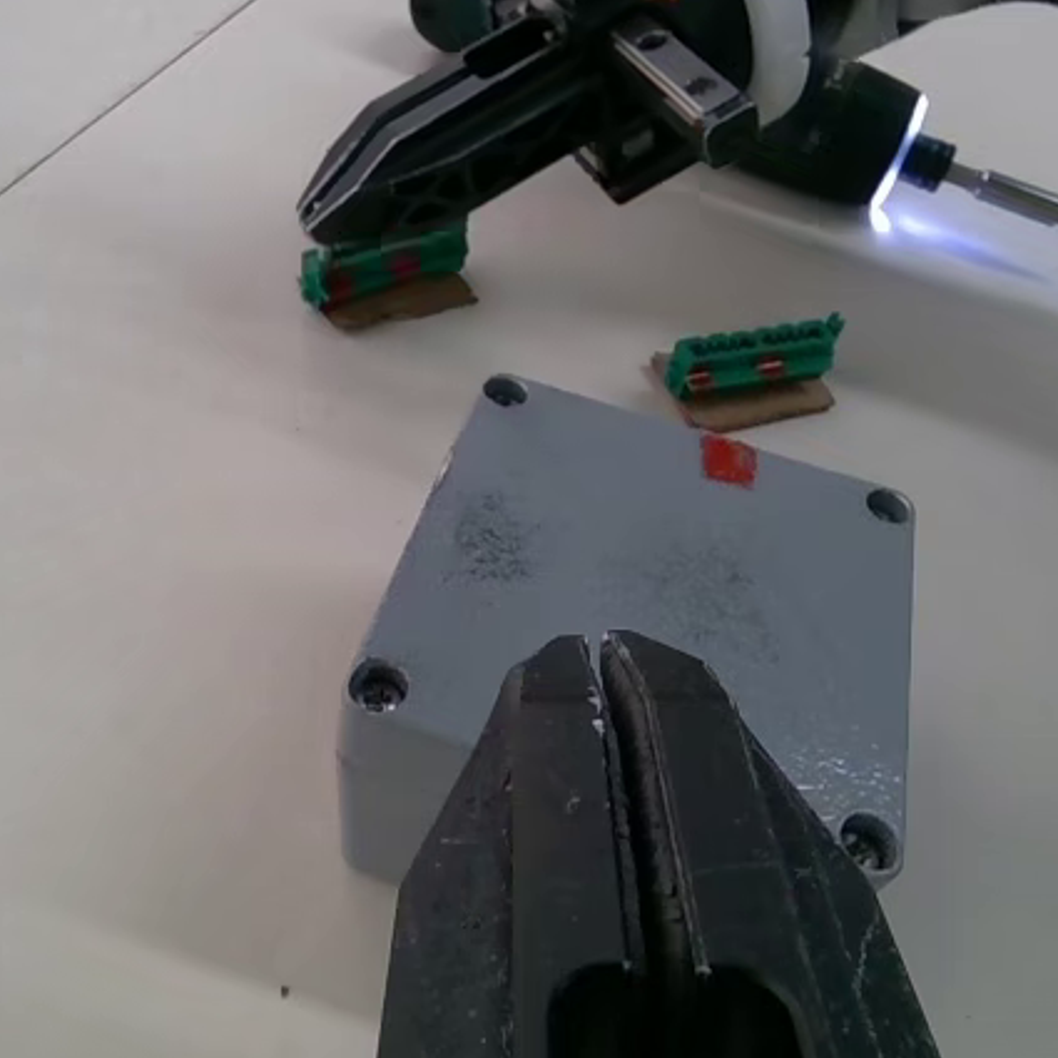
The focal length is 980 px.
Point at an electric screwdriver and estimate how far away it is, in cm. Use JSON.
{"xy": [875, 150], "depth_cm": 27.3}
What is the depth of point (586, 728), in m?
0.07
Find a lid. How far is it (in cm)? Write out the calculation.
Pixel: (688, 558)
Endpoints: (368, 626), (911, 646)
Size in pixels = √((911 - 368)² + (646 - 626)²) = 543 px
Actual size ≈ 7.9 cm
Distance = focal length · actual size / size in pixels = 980 · 7.9 / 543 = 14.3 cm
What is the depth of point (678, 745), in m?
0.07
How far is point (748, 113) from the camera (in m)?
0.21
